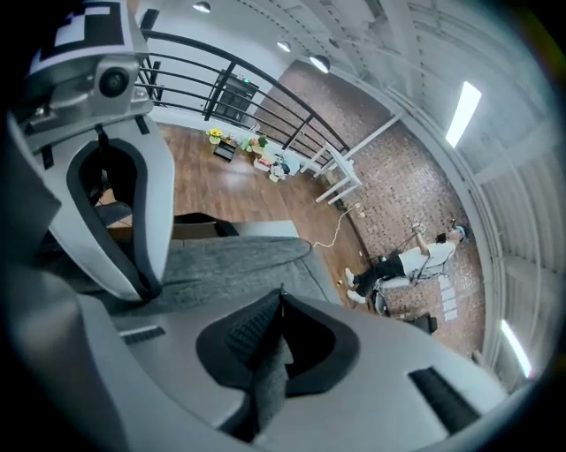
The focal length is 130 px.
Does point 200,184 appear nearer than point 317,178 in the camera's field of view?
Yes

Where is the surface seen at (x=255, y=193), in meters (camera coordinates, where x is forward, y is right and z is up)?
(1.489, -0.303, 0.351)

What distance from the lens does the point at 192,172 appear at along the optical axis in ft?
3.53

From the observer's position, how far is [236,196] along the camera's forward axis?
130.0 centimetres

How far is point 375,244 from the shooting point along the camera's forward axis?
262.1 centimetres

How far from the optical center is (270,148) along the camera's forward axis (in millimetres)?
2035

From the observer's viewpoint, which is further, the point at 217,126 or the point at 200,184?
the point at 217,126

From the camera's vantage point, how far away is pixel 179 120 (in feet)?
3.80

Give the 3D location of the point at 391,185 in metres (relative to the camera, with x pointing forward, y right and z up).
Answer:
(2.312, 2.328, 0.821)

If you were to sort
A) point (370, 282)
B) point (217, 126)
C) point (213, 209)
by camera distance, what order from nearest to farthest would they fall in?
point (213, 209)
point (217, 126)
point (370, 282)

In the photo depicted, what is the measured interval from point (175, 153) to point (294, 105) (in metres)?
4.34

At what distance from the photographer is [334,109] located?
9.722 ft

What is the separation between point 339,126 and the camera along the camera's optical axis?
297.2cm

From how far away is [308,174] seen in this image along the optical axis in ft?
9.08

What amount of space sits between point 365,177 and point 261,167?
8.001 ft

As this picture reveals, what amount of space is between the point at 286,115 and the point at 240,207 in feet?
13.41

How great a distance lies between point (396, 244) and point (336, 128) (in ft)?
10.71

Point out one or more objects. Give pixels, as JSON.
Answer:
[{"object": "grey strip", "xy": [266, 384]}]
